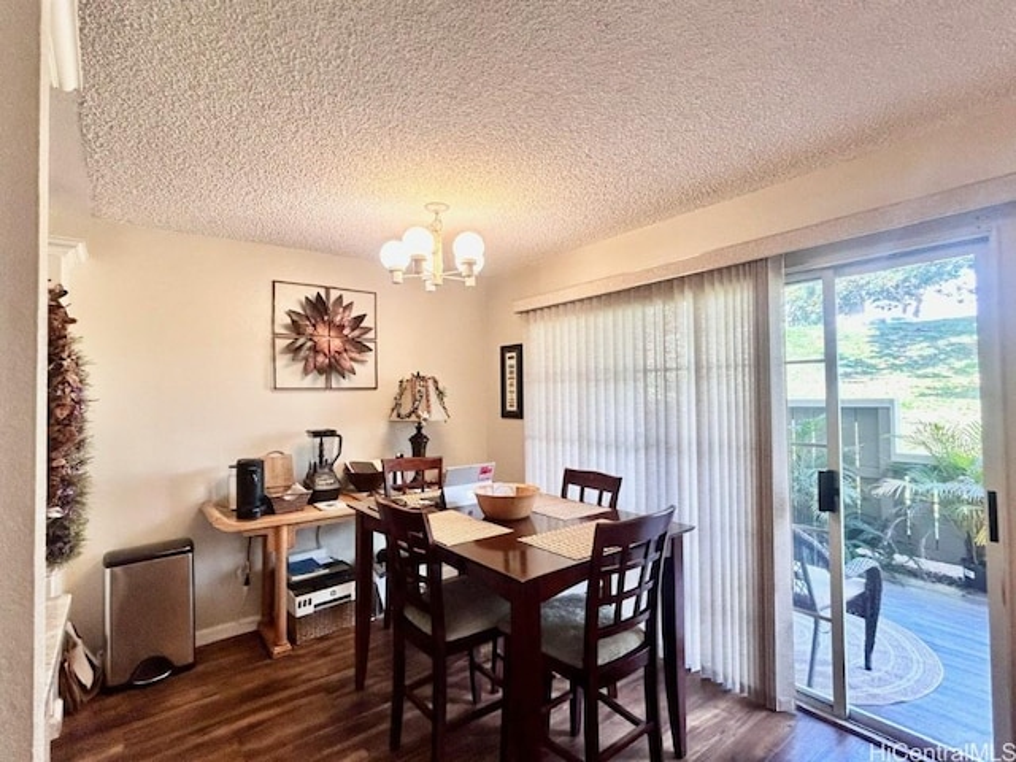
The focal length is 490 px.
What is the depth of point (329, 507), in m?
2.95
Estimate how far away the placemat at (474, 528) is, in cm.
208.2
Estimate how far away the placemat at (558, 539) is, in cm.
190.7
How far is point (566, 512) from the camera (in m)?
2.40
